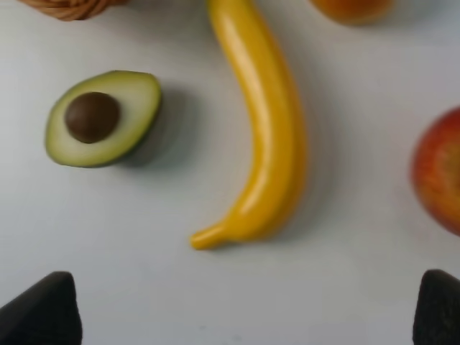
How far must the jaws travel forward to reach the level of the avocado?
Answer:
0.190m
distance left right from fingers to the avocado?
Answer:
left by 0.088m
